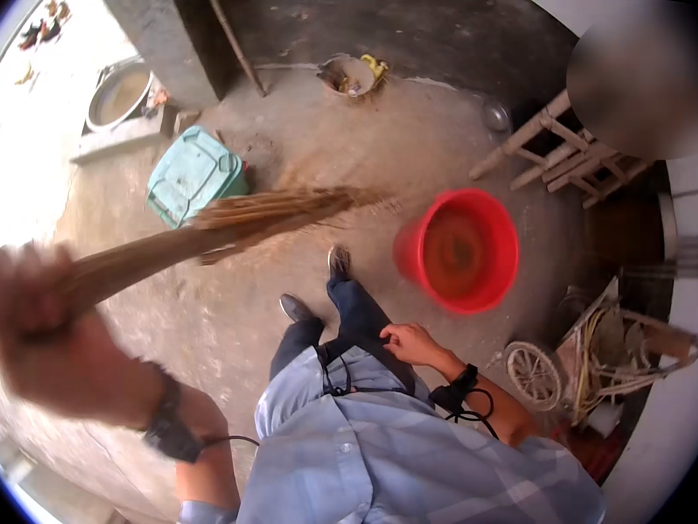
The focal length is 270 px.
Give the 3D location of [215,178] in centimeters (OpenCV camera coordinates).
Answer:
(-49.7, -30.6, 87.3)

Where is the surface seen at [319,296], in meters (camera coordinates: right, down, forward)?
(-0.154, 0.182, 1.404)

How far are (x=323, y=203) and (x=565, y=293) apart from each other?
2.347 meters

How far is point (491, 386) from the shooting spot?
404mm

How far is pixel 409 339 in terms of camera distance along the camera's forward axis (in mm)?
493

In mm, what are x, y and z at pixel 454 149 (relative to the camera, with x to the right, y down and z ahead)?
(685, -720, 1531)

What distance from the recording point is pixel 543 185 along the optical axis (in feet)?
5.390

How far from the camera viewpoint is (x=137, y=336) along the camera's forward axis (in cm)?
124.7

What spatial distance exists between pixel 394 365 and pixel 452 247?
82.6 centimetres

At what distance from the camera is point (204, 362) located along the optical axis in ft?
4.269

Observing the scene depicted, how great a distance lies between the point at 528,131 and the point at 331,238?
116.6 centimetres

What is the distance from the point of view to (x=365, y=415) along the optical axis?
0.975 ft

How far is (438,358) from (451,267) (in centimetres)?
78.6

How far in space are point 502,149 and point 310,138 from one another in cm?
106.7

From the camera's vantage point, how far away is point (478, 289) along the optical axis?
1.112 m

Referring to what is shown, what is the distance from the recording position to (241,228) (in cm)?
25.1

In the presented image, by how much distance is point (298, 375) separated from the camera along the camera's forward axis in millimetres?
473

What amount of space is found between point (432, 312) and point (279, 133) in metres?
1.382
